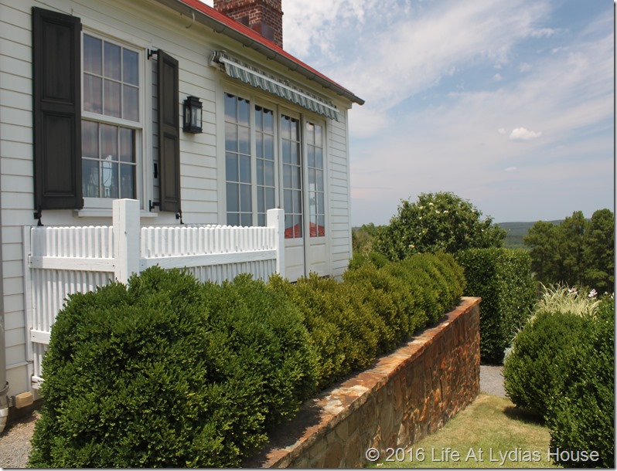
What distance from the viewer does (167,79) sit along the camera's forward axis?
560cm

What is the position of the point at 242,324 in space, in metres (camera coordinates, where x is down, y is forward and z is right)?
(0.54, 2.85, -0.40)

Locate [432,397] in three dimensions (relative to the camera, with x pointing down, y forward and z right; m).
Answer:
(1.82, 5.31, 1.40)

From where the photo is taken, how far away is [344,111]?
1014 cm

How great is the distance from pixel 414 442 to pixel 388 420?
89 cm

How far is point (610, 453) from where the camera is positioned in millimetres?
3166

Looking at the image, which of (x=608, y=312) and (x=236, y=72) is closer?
(x=608, y=312)

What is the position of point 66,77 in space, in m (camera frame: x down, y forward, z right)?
(-1.49, 4.45, -2.28)

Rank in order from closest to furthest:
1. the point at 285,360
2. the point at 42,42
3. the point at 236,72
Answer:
the point at 285,360
the point at 42,42
the point at 236,72

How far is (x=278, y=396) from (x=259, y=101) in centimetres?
574

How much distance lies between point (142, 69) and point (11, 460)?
407cm

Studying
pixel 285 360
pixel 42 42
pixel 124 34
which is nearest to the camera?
pixel 285 360

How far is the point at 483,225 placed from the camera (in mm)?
12148

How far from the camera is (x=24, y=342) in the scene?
166 inches

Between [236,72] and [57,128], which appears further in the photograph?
[236,72]

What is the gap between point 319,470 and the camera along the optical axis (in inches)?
111

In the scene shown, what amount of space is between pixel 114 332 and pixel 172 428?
557 millimetres

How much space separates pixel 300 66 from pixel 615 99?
4955 millimetres

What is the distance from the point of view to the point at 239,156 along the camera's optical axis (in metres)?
7.04

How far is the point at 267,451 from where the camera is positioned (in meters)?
2.63

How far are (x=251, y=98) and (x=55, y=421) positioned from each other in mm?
5783

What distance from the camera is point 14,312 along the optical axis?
416 cm

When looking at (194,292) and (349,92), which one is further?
(349,92)
